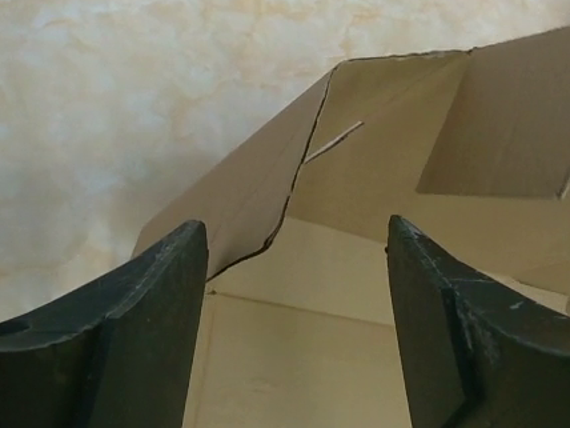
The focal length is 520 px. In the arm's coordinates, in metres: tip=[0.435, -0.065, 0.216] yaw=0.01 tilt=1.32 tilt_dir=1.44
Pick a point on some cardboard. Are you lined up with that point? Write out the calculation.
Cardboard: at (490, 144)
Where the gripper would land if lowered vertically: (139, 314)
Offset right in the image ≈ 0.056 m
Offset up in the image ≈ 0.030 m
Image right, in the arm's axes = (cos(yaw), sin(yaw)) = (cos(0.01), sin(0.01)) = (1.000, 0.010)
Image up, in the arm's axes = (-sin(yaw), cos(yaw)) = (-0.010, 1.000)
Move = offset right × image right + offset up × image up = 0.056 × (1.000, 0.010) + 0.030 × (-0.010, 1.000) = (0.056, 0.031) m
Target = tip + move = (0.435, -0.065) + (0.056, 0.031) = (0.491, -0.034) m
Length of the move = √(0.056² + 0.031²) = 0.064 m
Lined up (within 0.02 m)? 0.064 ≥ 0.02, so no
